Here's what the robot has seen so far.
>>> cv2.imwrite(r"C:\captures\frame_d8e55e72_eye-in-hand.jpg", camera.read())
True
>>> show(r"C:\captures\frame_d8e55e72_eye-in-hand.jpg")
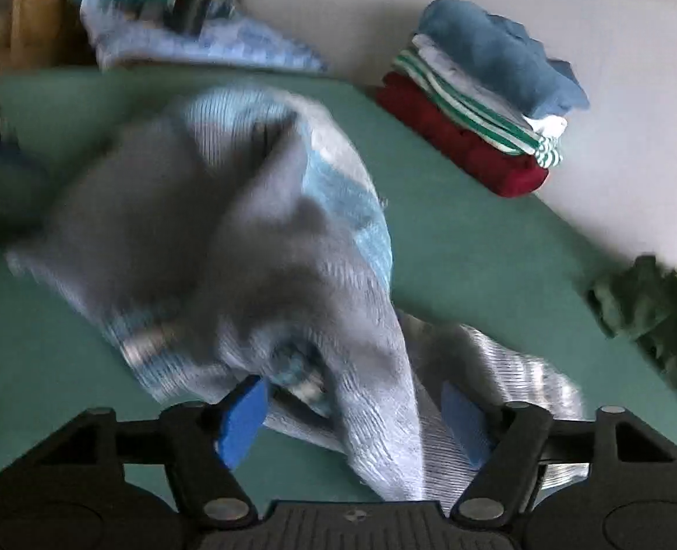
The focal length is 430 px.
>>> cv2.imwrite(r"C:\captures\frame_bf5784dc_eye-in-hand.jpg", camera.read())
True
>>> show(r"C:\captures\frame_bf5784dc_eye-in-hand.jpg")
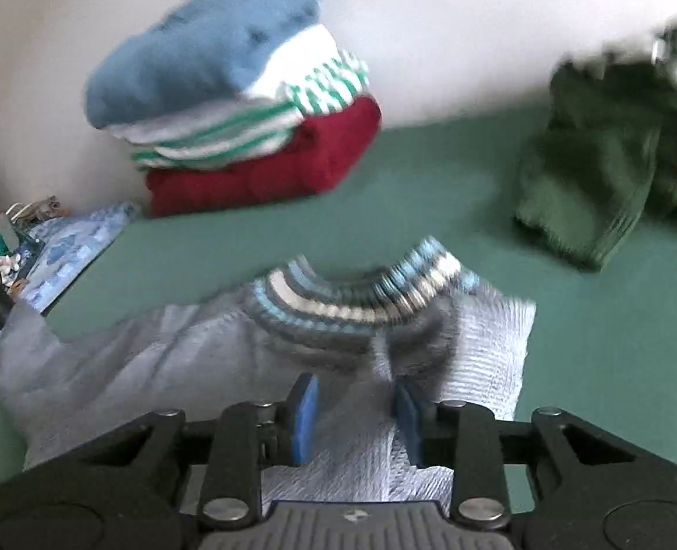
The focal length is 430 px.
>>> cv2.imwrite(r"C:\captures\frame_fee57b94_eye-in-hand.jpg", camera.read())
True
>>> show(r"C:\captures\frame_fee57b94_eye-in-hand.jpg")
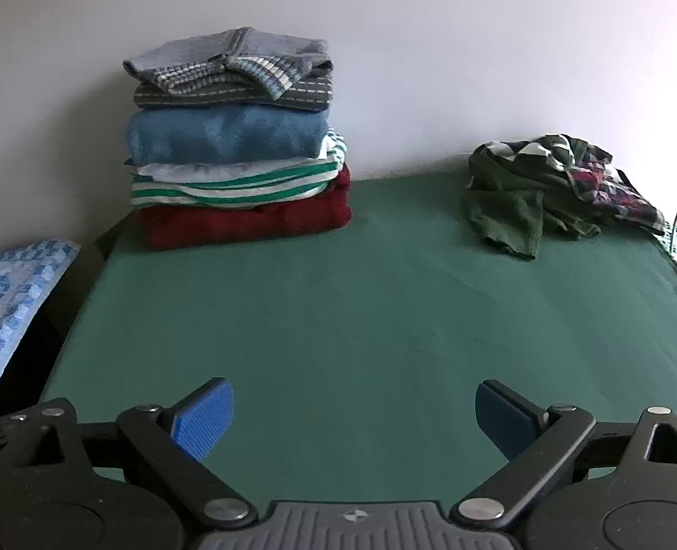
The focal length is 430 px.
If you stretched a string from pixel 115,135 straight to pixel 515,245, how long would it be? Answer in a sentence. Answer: They're about 23.4 inches apart.
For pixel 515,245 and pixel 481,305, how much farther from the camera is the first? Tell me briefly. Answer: Around 2.6 inches, I think.
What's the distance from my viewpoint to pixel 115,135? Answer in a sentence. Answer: I'd say 22.6 inches.
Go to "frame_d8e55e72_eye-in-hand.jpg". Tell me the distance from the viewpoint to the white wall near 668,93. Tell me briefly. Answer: Depth: 17.9 inches.
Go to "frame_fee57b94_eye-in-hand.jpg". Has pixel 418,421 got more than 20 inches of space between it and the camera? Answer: Nope.
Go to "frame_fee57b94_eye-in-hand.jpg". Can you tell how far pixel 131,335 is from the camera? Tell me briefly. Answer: Close to 16.7 inches.
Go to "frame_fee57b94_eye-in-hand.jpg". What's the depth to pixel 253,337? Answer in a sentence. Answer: It's 16.4 inches away.
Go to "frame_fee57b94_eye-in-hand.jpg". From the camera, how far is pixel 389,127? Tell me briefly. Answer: Estimated at 24.4 inches.
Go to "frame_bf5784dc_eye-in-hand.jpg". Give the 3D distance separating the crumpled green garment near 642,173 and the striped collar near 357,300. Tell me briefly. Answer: 7.9 inches or so.
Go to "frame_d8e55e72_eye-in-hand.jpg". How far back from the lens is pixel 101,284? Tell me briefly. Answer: Depth: 8.1 inches.
